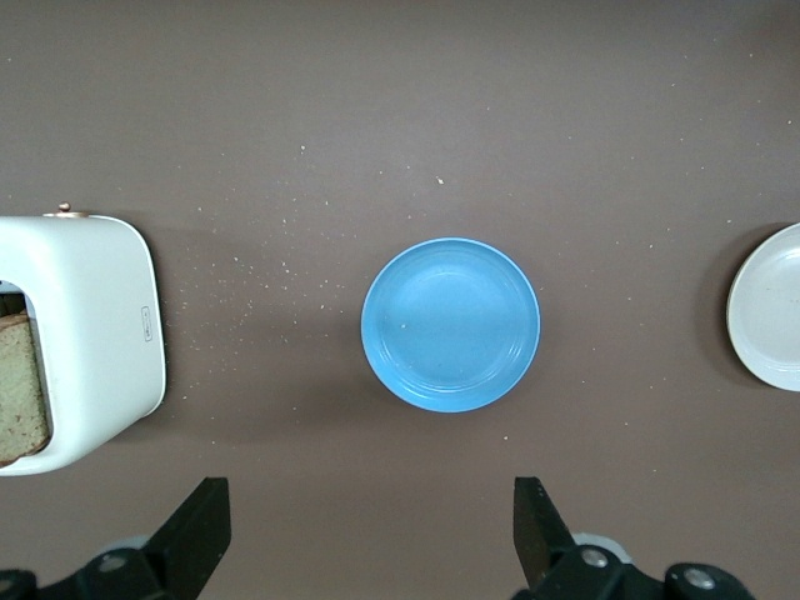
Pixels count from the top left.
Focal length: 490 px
If someone wants the gripper to touch the white toaster, which way, right or left, should they move it in the camera's view? -> Left
Of the two upright gridlines in a rule-of-thirds overlay, which one, left or right, is more distant from the white toaster? -> Right
